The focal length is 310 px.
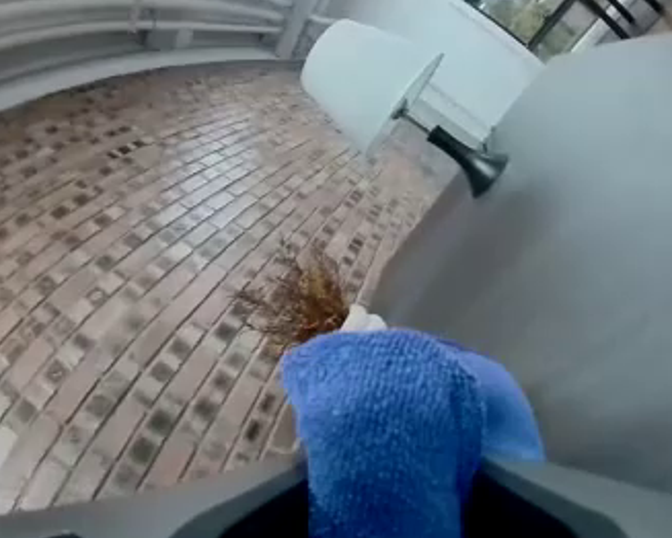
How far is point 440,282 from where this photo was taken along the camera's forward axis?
1.485 feet

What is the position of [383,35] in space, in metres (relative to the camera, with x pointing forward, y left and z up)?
(0.418, -0.059, 0.360)

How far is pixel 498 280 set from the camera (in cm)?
29.2

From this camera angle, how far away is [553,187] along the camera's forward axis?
0.281 m

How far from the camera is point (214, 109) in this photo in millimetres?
1514

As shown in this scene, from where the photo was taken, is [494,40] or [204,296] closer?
[204,296]

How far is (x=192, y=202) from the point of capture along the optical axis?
3.344 ft

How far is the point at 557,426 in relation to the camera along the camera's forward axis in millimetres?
132

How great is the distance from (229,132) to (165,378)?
118.7 centimetres

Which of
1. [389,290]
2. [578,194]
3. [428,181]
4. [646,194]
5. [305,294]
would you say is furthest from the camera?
[428,181]

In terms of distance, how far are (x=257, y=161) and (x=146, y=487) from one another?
1.239 metres

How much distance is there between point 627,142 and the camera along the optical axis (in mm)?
190

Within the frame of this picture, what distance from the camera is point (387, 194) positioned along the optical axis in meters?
1.689

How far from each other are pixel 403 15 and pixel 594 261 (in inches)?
140.92

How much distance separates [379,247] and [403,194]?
2.119ft

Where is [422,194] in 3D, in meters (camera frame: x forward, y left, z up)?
(1.921, -0.543, 0.492)

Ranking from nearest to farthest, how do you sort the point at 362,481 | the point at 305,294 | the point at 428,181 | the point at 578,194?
the point at 362,481 < the point at 578,194 < the point at 305,294 < the point at 428,181

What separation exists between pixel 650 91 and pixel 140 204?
1163 millimetres

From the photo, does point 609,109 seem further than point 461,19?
No

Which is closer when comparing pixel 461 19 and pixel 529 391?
pixel 529 391

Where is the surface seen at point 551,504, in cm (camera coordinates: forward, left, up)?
(5.0, -4.9, -5.6)

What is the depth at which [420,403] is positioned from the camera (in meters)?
0.076

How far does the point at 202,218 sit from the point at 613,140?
103.5 cm
